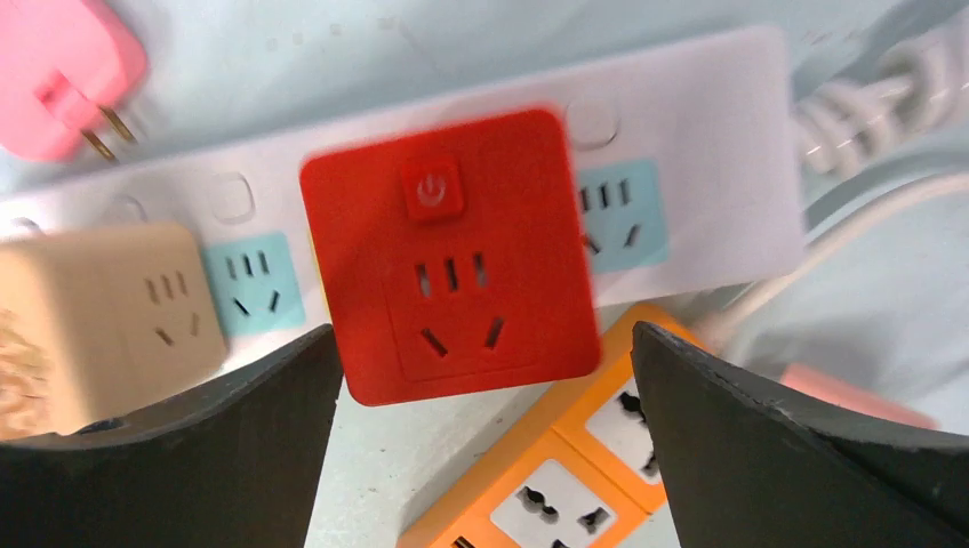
Down or up: in the picture, where is the orange power strip compared with the red cube adapter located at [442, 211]? Answer in JSON. -> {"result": "down"}
The red cube adapter is staying where it is; to get the orange power strip there, must it go farther from the camera or closer to it? Answer in JSON. -> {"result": "closer"}
For avoiding the orange power strip, which lateral direction is correct for the gripper? Answer in JSON. -> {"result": "left"}
